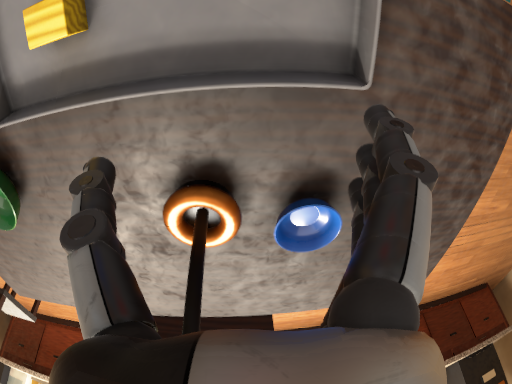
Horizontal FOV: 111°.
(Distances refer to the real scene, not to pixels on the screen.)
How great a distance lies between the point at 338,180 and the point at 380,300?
37.5 centimetres

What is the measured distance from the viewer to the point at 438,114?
1.076ft

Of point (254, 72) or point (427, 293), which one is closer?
point (254, 72)

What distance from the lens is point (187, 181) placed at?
38.2cm

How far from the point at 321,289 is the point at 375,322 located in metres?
0.63

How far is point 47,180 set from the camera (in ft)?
1.17

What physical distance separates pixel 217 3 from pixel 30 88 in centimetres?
28.0

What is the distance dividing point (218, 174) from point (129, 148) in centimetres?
13.5

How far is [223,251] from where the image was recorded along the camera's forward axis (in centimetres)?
48.9

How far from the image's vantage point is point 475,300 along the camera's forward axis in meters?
2.57

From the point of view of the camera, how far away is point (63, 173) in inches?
13.89

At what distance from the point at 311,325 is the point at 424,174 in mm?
2989

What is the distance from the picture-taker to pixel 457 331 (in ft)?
7.53

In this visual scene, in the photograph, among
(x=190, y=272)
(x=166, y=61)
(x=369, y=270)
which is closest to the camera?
(x=369, y=270)

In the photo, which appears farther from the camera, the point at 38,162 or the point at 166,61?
the point at 38,162

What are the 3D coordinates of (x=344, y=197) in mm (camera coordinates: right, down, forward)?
(147, 9, 422)

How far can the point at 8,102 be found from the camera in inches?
9.96

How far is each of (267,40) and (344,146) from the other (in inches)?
7.21

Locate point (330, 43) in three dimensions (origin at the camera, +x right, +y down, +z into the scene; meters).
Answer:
(0.086, -0.171, 0.263)

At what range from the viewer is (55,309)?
233.3 cm

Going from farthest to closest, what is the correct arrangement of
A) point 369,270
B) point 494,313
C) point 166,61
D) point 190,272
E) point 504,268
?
point 504,268, point 494,313, point 190,272, point 166,61, point 369,270

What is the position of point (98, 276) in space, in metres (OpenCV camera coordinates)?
(-0.047, 0.025, 0.067)

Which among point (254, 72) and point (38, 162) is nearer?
point (254, 72)
